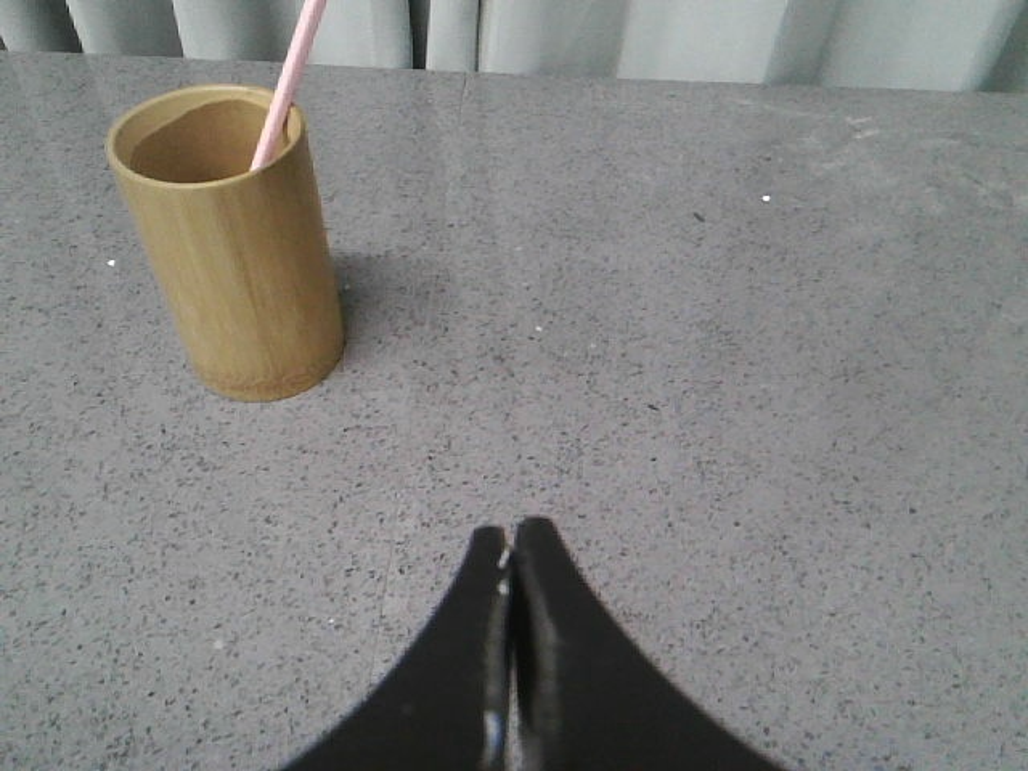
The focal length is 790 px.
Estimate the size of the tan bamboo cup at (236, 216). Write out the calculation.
Physical span ≈ 14.8 cm
Endpoints: (186, 89), (306, 389)
Apparent span = √((306 − 186)² + (389 − 89)²) = 323 px
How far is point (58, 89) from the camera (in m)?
0.606
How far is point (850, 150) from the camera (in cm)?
58.3
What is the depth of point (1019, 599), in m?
0.337
